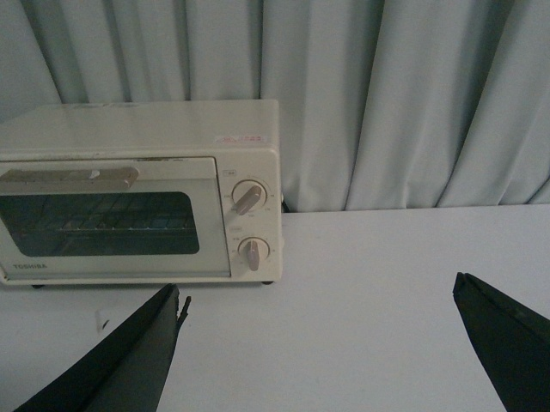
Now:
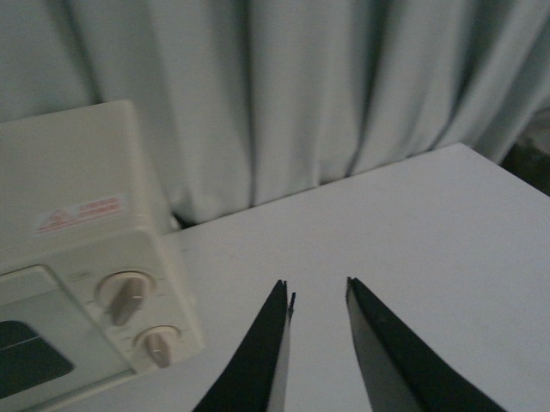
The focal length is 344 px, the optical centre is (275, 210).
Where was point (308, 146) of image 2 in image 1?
[402, 166]
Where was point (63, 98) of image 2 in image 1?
[238, 92]
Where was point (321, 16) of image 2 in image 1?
[429, 62]
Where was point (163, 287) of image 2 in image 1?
[271, 204]
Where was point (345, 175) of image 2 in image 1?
[433, 205]
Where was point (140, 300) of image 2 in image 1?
[256, 202]
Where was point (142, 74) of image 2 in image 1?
[291, 83]
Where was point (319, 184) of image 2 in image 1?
[407, 206]
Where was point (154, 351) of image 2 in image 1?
[251, 251]
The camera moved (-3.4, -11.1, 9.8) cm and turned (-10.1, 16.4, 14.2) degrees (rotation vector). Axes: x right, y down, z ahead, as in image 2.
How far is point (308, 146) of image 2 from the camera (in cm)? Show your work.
Same point in image 1: (402, 166)
Lens distortion: small
With the camera's turn undone = (402, 166) rotated by (10.1, -16.4, -14.2) degrees = (280, 89)
Disparity in y = 89 − 146 = -57 px
Pixels from centre = 89 − 210 = -121 px
Depth = (focal length × move down − pixels from centre × move ahead) / disparity = (344 × (-11.1) − (-121) × 9.8) / (-57) = (-3818.4 − (-1185.8)) / (-57) = -2632.6 / (-57) = 46.2 cm
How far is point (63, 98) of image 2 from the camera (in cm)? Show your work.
Same point in image 1: (238, 92)
Lens distortion: small
With the camera's turn undone = (238, 92) rotated by (10.1, -16.4, -14.2) degrees = (82, 33)
Disparity in y = 33 − 98 = -65 px
Pixels from centre = 33 − 210 = -177 px
Depth = (focal length × move down − pixels from centre × move ahead) / disparity = (344 × (-11.1) − (-177) × 9.8) / (-65) = (-3818.4 − (-1734.6)) / (-65) = -2083.8 / (-65) = 32.1 cm
